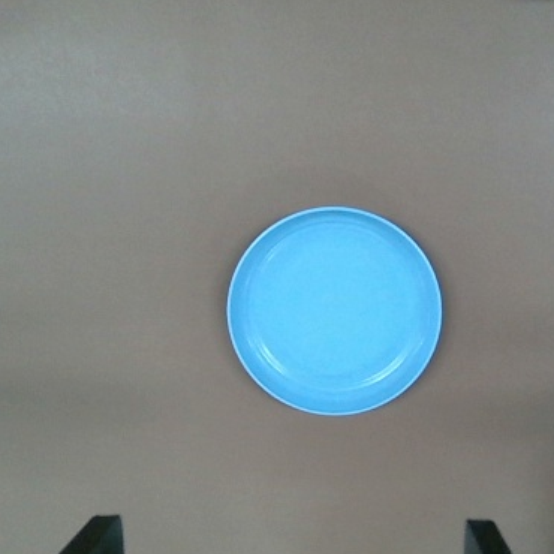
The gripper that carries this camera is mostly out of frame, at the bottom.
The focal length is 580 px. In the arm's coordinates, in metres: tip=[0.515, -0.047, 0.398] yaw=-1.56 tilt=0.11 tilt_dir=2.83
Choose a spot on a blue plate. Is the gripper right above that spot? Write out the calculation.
Blue plate: pixel (336, 291)
Where the gripper would land: (336, 293)
Gap right in the image ≈ 0.000 m
Gap up in the image ≈ 0.003 m
Image right, in the arm's axes = (cos(yaw), sin(yaw)) = (cos(-1.56), sin(-1.56)) = (0.011, -1.000)
Image up, in the arm's axes = (-sin(yaw), cos(yaw)) = (1.000, 0.011)
Move = gap right · image right + gap up · image up = 0.000 · (0.011, -1.000) + 0.003 · (1.000, 0.011) = (0.003, 0.000) m
Target = tip + move = (0.515, -0.047) + (0.003, 0.000) = (0.518, -0.047) m
Distance to move = √(0.003² + 0.000²) = 0.003 m
Lined up (within 0.02 m)? 0.003 < 0.02, so yes
